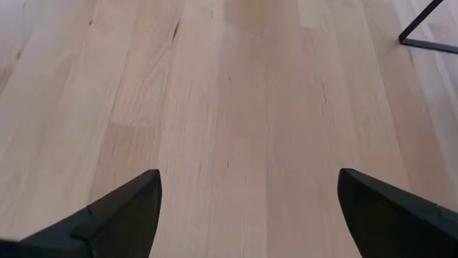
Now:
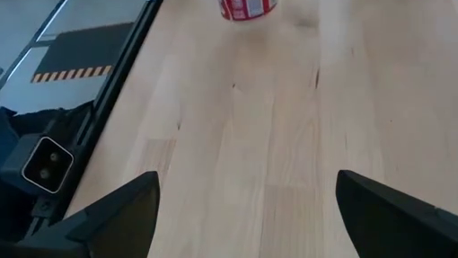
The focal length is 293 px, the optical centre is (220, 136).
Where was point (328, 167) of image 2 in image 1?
[170, 110]
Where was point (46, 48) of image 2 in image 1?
out of view
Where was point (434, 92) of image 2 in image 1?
[268, 58]
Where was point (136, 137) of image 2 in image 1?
out of view
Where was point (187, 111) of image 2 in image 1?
[31, 40]
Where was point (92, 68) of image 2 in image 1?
out of view
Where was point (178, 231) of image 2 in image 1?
[3, 164]
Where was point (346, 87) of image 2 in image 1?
[200, 42]
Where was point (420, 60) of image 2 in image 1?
[264, 31]
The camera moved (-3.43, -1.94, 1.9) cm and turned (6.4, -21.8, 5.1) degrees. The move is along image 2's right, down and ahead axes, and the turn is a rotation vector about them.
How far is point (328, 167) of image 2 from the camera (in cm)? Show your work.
In image 1: (170, 110)
Lens distortion: small
Corrected for the turn = (170, 110) rotated by (-6.4, 21.8, -5.1) degrees = (282, 143)
Shift in x = 282 - 328 = -46 px
Pixels from centre = 282 - 220 = 62 px
Depth = (focal length * move right - pixels from centre * move ahead) / shift = (293 * (-3.43) - 62 * 1.9) / (-46) = (-1004.99 - 117.8) / (-46) = -1122.79 / (-46) = 24.4 cm
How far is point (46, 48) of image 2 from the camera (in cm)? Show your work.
In image 1: out of view, so can't triangulate
Estimated depth ~ 197.7 cm
